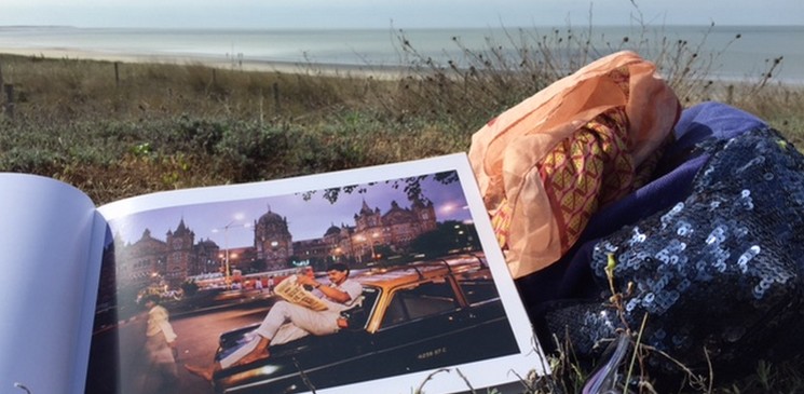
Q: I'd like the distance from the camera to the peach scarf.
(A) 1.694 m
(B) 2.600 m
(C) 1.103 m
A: (C) 1.103 m
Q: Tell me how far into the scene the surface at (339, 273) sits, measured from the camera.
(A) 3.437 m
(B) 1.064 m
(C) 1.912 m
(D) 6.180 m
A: (B) 1.064 m
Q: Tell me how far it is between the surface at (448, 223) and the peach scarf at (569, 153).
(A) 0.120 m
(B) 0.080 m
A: (A) 0.120 m
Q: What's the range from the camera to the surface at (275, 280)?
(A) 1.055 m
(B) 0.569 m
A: (A) 1.055 m
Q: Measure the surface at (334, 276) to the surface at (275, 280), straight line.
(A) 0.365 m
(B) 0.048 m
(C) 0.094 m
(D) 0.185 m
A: (B) 0.048 m
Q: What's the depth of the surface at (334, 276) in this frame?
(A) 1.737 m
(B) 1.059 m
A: (B) 1.059 m
